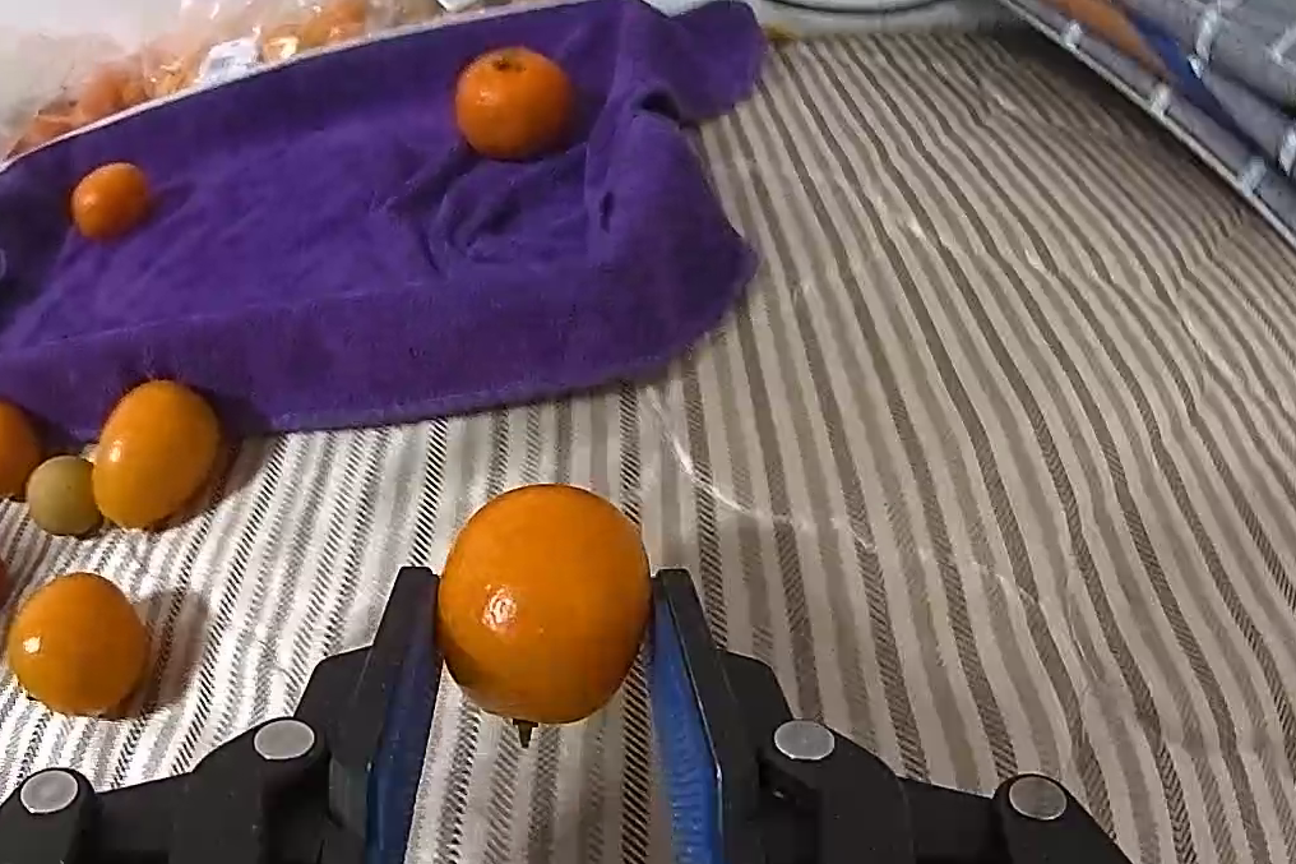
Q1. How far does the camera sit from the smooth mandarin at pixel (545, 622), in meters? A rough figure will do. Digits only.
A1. 0.10

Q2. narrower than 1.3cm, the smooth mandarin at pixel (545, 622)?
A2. Nope

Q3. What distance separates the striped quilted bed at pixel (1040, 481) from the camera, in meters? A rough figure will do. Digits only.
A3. 0.14

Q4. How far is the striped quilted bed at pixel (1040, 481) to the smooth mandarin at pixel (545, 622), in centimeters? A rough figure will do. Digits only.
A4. 12

